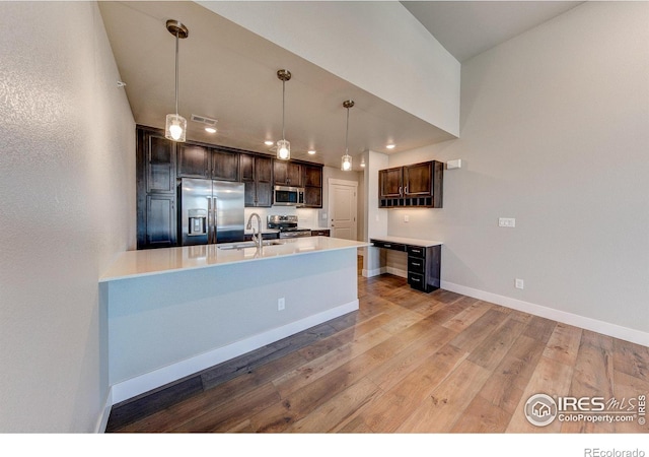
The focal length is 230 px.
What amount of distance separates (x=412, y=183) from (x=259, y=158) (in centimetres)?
304

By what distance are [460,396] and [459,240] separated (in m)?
2.58

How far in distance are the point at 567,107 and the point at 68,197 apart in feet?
14.5

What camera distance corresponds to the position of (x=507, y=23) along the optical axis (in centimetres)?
285

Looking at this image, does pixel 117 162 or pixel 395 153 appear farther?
pixel 395 153

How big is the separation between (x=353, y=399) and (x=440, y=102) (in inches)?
144

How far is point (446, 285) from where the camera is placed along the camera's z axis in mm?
3893

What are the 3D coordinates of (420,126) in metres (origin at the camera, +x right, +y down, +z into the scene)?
(1.32, -1.40, 3.21)

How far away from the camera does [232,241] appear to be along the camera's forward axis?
4.21m

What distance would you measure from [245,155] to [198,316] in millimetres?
3503

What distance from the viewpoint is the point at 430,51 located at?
120 inches

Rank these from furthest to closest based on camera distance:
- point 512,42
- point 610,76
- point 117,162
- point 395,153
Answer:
1. point 395,153
2. point 512,42
3. point 610,76
4. point 117,162

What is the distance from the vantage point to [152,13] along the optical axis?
150 centimetres

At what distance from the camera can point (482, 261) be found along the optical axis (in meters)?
3.46

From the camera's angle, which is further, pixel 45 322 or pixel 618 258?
pixel 618 258

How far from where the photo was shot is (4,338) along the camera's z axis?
581 mm

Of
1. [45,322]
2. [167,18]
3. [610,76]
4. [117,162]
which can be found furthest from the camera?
[610,76]

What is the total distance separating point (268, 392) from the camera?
169cm

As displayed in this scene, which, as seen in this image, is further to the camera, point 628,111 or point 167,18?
point 628,111

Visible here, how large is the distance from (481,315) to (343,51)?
11.0 feet

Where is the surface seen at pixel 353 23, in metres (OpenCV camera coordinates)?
(0.27, -1.90, 2.16)

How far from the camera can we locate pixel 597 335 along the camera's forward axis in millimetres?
2488

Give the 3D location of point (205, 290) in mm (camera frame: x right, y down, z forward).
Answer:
(-981, 513, 1919)
